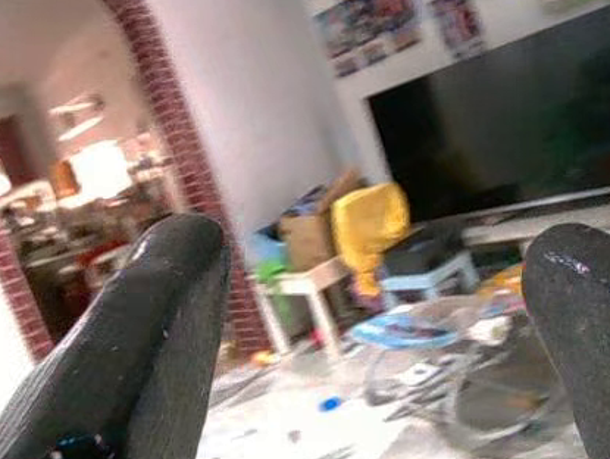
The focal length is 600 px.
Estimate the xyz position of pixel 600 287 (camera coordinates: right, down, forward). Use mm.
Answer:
(39, 8, 77)

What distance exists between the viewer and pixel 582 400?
0.088 metres

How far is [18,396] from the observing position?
0.069m

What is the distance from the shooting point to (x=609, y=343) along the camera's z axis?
76 millimetres

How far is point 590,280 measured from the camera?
0.260 feet

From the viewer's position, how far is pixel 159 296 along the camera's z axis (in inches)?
2.96

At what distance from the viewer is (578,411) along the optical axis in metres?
0.091

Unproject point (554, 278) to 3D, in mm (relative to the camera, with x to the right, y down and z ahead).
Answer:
(38, 7, 88)

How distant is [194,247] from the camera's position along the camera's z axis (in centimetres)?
9.0

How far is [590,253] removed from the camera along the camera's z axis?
8.4 centimetres

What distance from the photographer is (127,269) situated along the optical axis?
83mm

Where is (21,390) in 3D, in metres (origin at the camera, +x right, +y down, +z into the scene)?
(-0.032, 0.018, 0.071)
